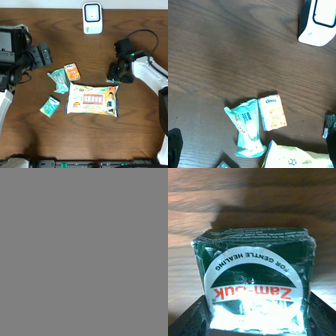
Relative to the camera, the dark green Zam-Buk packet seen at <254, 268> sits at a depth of 3.0 in.
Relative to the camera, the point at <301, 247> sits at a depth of 2.8 in.
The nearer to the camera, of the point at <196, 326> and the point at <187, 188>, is the point at <196, 326>.
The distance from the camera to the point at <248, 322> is 3.3 in.
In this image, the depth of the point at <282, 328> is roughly 3.2 in.
